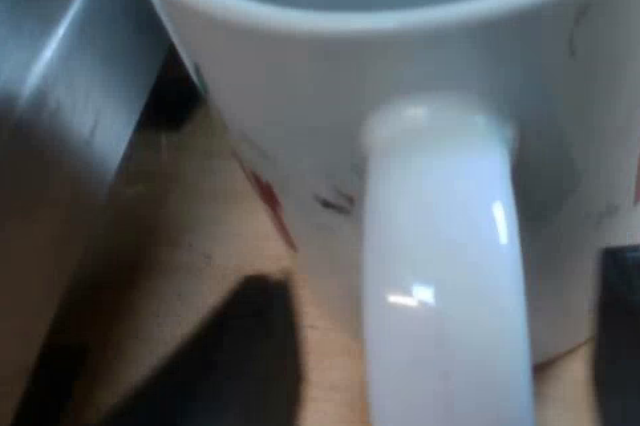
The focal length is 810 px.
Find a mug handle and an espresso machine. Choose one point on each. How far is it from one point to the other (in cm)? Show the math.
Mug handle: pixel (441, 259), depth: about 8.3 cm
Espresso machine: pixel (63, 73), depth: about 15.9 cm
Gap in the image plane: about 7.6 cm
Depth gap = 15.9 - 8.3 = 7.6 cm
Straight-line distance = sqrt(gap in the image plane^2 + depth gap^2) = sqrt(7.6^2 + 7.6^2) = 10.7 cm
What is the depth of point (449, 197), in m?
0.09
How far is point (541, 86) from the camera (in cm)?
9.6
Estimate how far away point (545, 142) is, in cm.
10.4
